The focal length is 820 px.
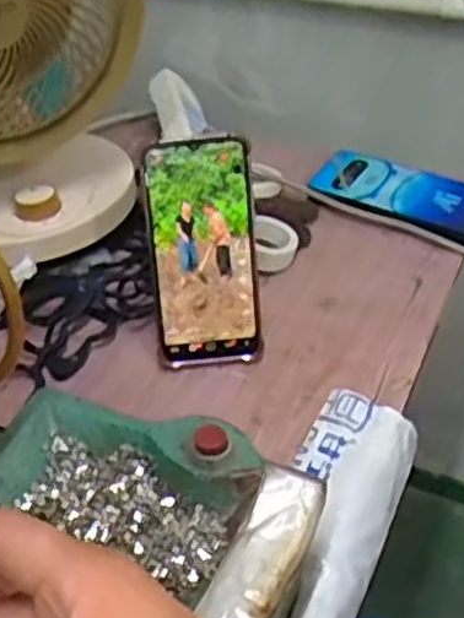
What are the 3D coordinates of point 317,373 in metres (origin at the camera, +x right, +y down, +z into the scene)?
(0.064, 0.049, 0.621)

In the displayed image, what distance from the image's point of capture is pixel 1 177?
0.692 meters

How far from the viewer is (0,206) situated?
68.2cm

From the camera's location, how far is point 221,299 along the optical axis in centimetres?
61.2

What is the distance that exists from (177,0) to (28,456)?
75.0cm

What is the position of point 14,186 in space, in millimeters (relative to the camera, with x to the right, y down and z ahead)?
(-185, -103, 688)

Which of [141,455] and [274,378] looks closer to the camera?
[141,455]

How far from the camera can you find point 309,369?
2.045 feet

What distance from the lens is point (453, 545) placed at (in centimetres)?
145.3

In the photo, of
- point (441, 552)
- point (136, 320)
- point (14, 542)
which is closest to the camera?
point (14, 542)

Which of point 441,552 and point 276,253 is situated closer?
point 276,253

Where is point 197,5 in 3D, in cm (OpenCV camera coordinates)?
(-4.5, -37.9, 104.6)

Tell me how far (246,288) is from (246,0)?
1.859 ft

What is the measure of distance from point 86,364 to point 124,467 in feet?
0.539

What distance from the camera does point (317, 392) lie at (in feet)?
1.986

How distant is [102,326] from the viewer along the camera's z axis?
65.7 centimetres

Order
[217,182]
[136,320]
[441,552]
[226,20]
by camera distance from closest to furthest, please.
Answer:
[217,182] < [136,320] < [226,20] < [441,552]

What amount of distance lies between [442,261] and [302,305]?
0.138m

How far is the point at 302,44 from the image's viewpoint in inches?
41.10

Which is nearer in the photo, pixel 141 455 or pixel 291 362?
pixel 141 455

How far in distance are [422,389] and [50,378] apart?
0.713 meters

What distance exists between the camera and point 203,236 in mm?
598

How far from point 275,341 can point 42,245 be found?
21.4cm
